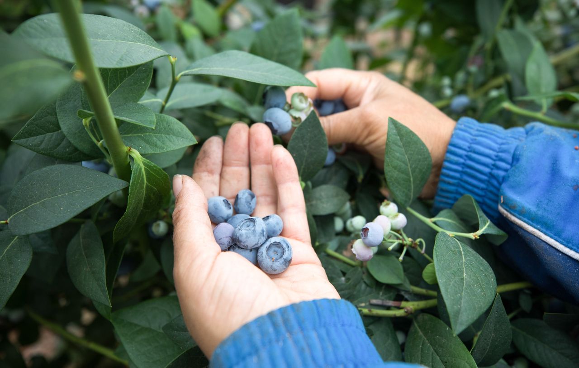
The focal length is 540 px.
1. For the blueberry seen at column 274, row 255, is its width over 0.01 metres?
Yes.
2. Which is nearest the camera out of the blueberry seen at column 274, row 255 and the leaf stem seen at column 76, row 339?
The blueberry.
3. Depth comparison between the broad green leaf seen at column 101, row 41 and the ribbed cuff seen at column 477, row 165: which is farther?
The ribbed cuff.
